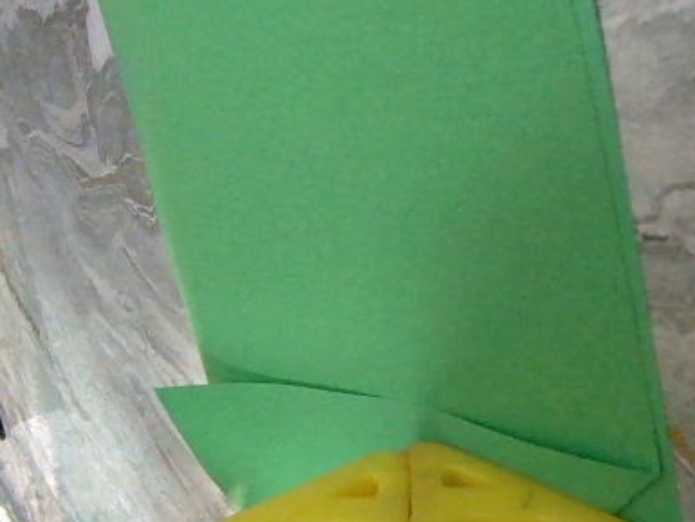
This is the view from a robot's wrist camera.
How much is the distance from the point at (9, 103) to the point at (490, 67) (inches)? -> My estimate is 8.6 inches.
How much is the distance from the point at (574, 432) to the paper near (365, 89) (inches)? -> My estimate is 1.8 inches.
How much is the distance from the point at (8, 217) to the point at (69, 313) (inches)? -> My estimate is 2.8 inches.
How much is the distance from the point at (383, 261) to the point at (399, 111) (inches)? -> My estimate is 0.8 inches.
depth of the point at (490, 67)
In inches, please. -> Around 2.7 inches.
is the paper near (365, 89) further away than 2.3 inches from cam
(Y/N) -> Y
distance camera the point at (399, 111)
In inches, please. -> The camera is 3.2 inches from the point at (399, 111).
Give the depth of the point at (383, 261) relative to the camera. In inches, please. -> About 3.6 inches from the camera.
